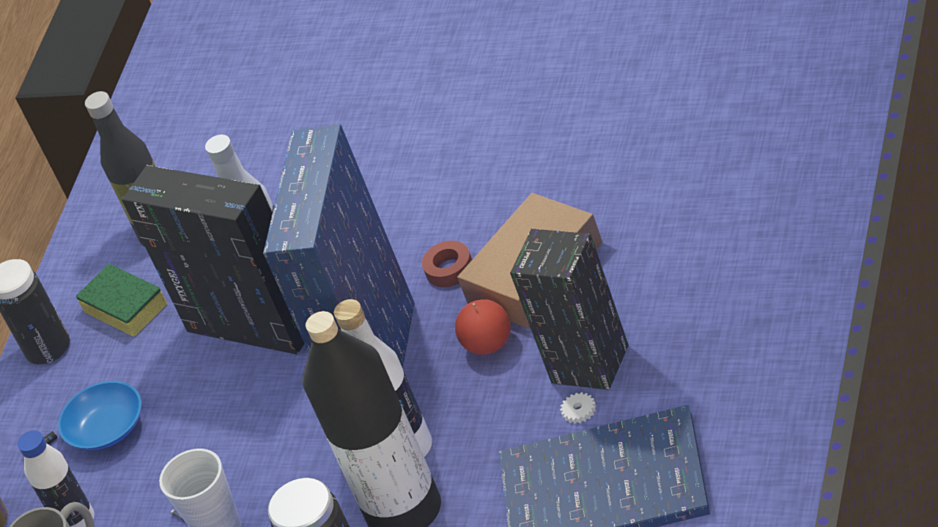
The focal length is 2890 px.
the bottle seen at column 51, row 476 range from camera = 3.3 m
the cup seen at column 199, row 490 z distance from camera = 3.3 m
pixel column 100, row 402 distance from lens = 3.5 m
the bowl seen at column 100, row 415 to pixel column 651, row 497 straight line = 0.7 m
